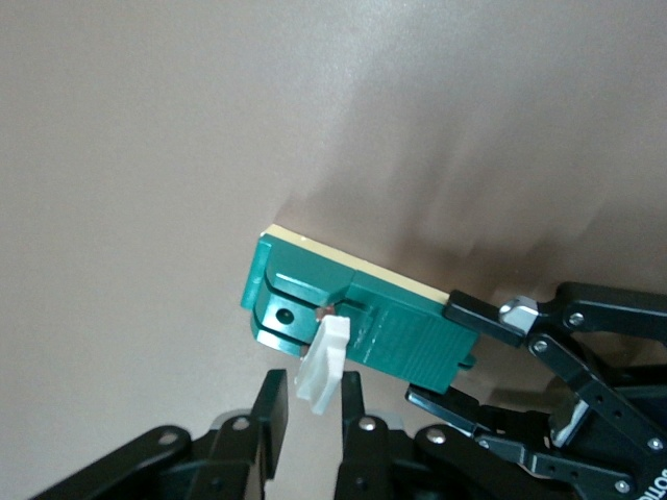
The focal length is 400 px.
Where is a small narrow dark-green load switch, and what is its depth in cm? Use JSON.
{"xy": [401, 338], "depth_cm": 19.6}
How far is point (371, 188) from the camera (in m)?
0.204
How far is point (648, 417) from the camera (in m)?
0.164
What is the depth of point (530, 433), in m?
0.192
